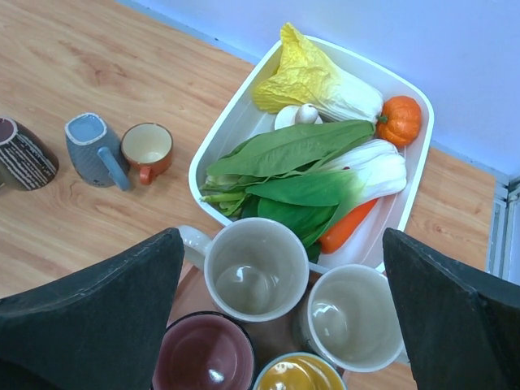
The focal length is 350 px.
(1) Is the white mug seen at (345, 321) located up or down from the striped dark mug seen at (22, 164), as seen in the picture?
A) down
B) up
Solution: A) down
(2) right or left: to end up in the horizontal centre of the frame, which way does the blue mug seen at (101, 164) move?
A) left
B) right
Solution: B) right
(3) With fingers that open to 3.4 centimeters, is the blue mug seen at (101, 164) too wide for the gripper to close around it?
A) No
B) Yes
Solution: B) Yes
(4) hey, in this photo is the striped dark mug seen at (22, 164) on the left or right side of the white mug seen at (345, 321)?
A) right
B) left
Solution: B) left
